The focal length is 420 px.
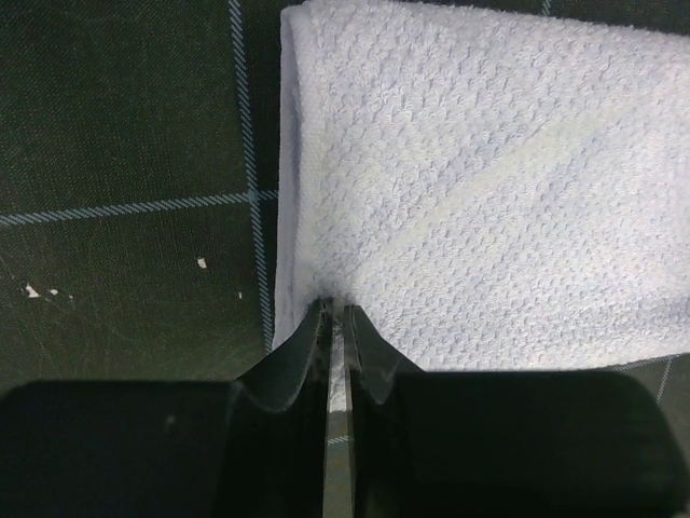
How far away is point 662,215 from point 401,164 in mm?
115

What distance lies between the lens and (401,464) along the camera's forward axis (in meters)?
0.042

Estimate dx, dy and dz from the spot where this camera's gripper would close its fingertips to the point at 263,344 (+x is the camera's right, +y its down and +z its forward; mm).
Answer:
(-27, 12, 6)

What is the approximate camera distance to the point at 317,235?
13.4 centimetres

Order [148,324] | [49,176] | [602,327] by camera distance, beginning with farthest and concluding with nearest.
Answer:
[602,327]
[148,324]
[49,176]

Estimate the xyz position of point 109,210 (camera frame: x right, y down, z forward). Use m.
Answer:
(-0.071, -0.015, 0.126)

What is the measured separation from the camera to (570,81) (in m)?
0.134

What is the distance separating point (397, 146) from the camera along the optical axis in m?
0.129

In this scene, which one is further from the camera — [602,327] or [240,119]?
[602,327]

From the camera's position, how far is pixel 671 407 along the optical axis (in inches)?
9.66

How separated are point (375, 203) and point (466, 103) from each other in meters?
0.041

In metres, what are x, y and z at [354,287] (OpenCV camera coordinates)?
(0.003, 0.009, 0.142)

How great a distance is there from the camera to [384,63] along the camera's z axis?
12.0 centimetres

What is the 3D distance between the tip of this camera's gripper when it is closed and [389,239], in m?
0.033

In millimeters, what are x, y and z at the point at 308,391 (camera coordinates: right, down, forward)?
(-7, 24, 78)

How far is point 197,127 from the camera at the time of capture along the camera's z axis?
0.411 ft

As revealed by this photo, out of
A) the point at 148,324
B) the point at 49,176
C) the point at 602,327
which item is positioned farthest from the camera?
the point at 602,327

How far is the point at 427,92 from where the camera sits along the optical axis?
124mm

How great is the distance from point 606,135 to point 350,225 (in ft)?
0.311

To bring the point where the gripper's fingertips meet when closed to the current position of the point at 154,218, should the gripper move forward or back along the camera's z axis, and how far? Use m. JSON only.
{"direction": "back", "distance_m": 0.019}

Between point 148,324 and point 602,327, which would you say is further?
point 602,327

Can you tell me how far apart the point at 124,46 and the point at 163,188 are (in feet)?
0.128

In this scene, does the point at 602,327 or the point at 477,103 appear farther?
the point at 602,327

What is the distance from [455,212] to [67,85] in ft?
0.391

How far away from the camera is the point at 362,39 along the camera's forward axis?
0.117m

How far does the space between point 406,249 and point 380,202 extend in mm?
19

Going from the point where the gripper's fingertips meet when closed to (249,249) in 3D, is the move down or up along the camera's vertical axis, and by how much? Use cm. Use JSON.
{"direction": "up", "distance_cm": 2.2}
